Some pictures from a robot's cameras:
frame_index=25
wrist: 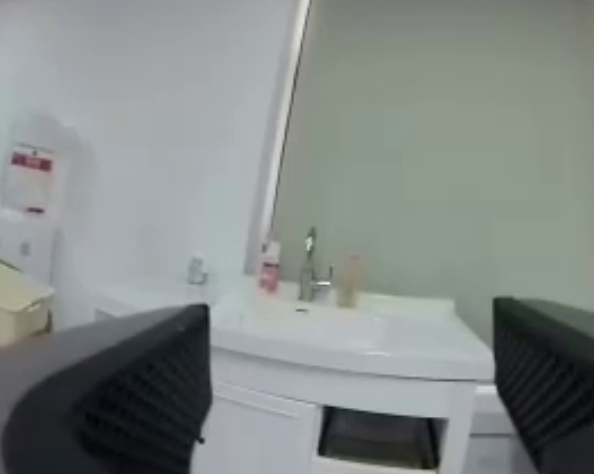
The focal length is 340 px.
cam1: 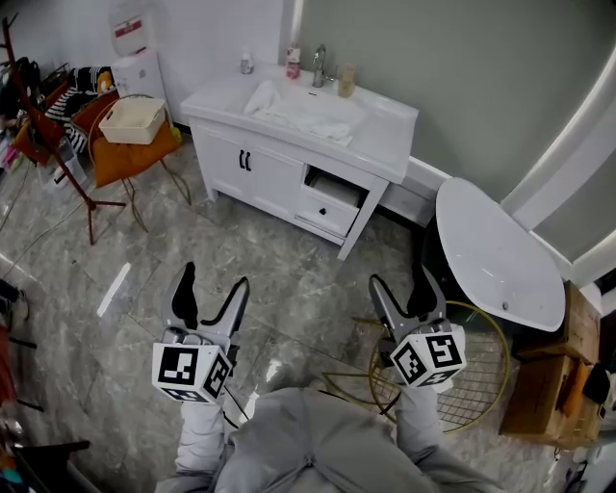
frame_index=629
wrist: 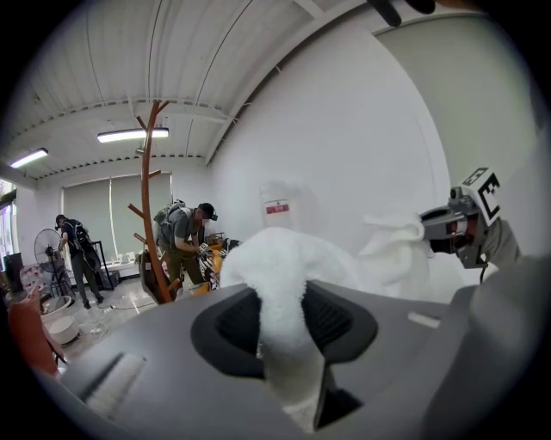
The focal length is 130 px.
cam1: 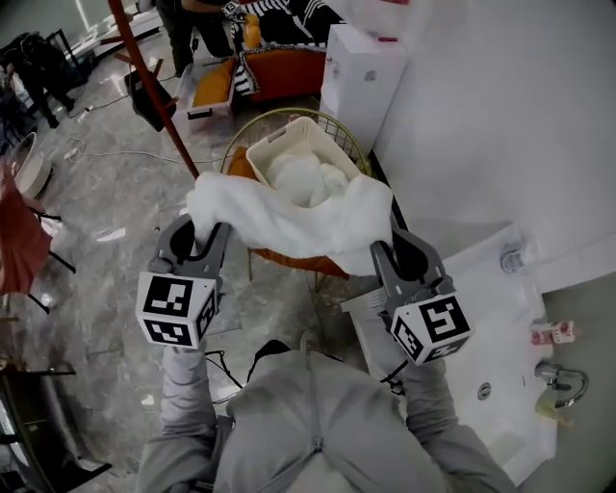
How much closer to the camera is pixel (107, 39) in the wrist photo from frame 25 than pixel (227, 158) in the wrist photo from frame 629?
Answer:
0.7 m
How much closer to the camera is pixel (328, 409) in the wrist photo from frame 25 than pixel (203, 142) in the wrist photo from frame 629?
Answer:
1.5 m
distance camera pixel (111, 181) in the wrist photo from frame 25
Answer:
~1.5 m
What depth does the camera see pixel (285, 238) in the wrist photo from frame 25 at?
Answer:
~1.4 m
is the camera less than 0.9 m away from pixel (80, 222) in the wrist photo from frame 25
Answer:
no
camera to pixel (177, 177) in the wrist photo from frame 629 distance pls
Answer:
~2.7 m
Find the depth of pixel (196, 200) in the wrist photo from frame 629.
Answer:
~3.0 m
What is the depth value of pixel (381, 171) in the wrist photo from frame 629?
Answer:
~0.6 m
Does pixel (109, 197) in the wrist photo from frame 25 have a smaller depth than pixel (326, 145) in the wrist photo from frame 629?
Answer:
no
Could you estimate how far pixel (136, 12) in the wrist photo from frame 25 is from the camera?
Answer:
~1.5 m
